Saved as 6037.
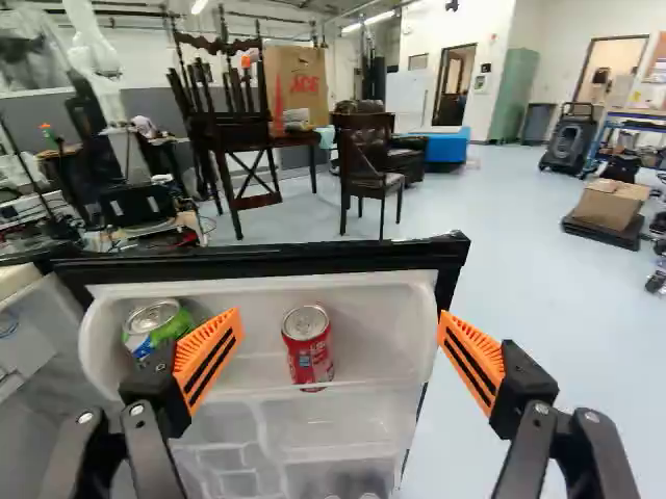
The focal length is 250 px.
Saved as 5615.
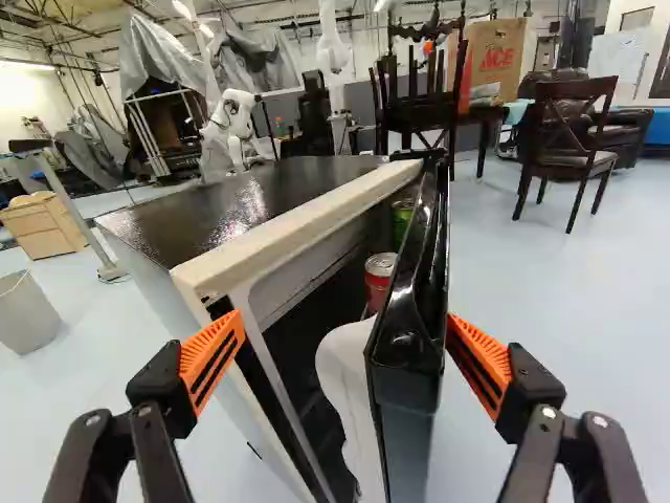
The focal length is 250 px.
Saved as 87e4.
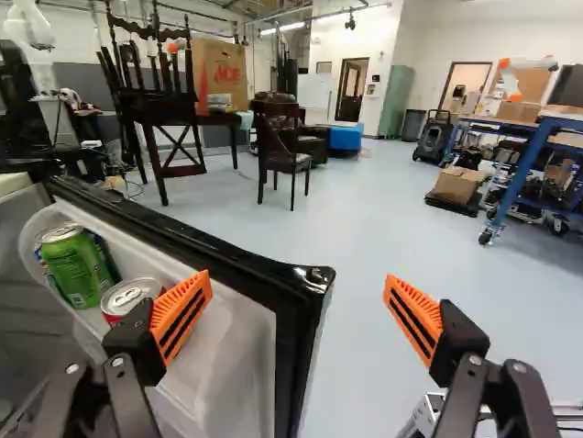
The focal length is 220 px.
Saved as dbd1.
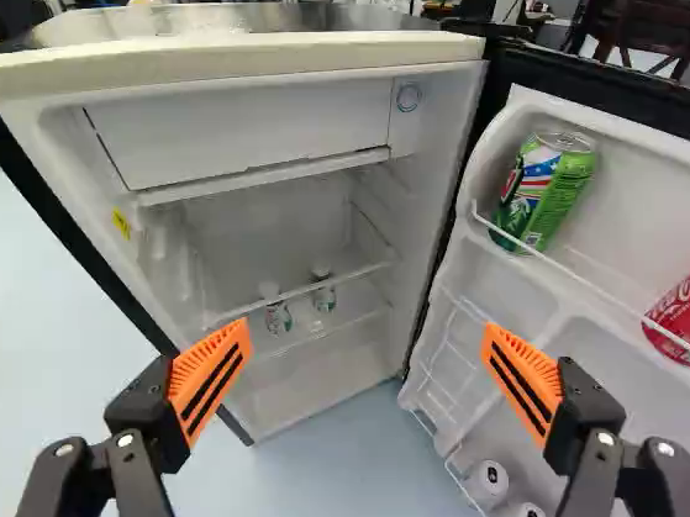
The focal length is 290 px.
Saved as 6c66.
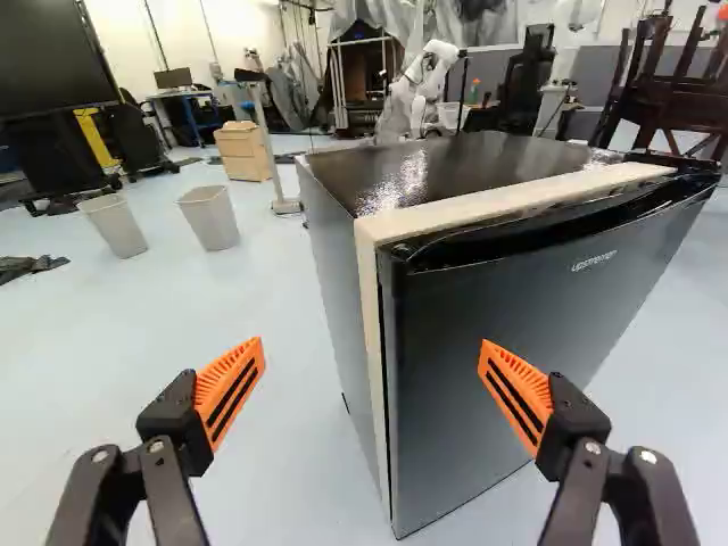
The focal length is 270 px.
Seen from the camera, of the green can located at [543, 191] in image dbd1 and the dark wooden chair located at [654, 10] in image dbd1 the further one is the dark wooden chair.
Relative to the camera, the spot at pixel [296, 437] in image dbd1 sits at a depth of 72.5 cm.
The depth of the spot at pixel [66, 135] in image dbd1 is 25.7 cm.
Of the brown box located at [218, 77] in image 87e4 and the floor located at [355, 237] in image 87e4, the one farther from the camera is the brown box.
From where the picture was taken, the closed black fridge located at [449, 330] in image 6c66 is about 26.7 cm away.
